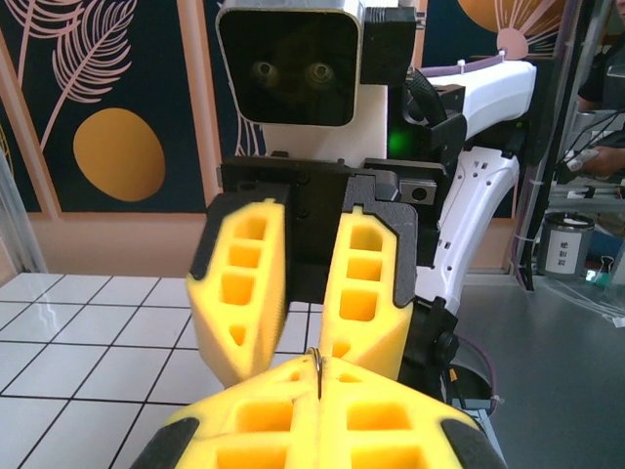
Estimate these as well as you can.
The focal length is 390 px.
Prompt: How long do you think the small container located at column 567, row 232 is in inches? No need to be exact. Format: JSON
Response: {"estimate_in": 5}

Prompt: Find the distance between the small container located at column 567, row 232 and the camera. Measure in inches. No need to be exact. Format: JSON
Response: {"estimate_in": 27}

